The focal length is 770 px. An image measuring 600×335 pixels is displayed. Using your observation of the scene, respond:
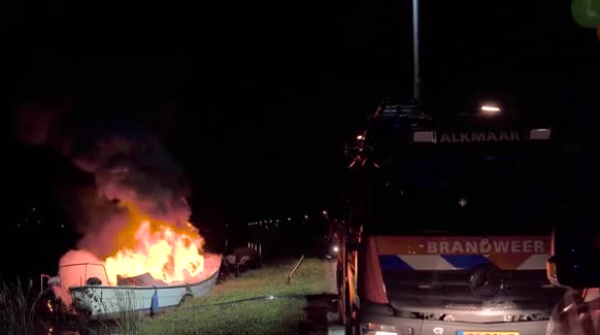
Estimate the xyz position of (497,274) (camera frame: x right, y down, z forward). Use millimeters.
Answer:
(1948, 1063, 7770)

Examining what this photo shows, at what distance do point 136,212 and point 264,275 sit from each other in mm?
5351

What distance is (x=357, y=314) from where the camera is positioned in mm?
8209

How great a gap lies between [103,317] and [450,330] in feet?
25.8

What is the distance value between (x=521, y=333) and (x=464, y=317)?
56 centimetres

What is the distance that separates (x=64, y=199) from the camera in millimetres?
68969

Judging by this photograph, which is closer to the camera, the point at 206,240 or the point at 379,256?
the point at 379,256

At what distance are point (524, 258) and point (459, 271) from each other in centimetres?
65

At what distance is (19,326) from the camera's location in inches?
362

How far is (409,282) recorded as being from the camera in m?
7.82

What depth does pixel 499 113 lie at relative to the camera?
8.59m

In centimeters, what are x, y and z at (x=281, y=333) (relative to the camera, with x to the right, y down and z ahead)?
(-27, 245, 1135)

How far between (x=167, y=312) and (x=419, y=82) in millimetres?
8011

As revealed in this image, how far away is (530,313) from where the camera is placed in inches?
305

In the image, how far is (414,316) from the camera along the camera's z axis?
7784 millimetres

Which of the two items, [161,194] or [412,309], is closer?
[412,309]

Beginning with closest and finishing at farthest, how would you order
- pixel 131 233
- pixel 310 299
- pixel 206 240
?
1. pixel 310 299
2. pixel 131 233
3. pixel 206 240

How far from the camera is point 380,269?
309 inches

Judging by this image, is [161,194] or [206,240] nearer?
[161,194]

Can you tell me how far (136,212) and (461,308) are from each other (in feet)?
67.7

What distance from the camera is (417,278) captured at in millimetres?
7800

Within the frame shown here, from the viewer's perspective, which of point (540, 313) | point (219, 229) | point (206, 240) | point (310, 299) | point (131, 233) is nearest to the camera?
point (540, 313)

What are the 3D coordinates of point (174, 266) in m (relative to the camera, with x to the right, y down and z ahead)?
(-3.97, 3.14, 24.29)
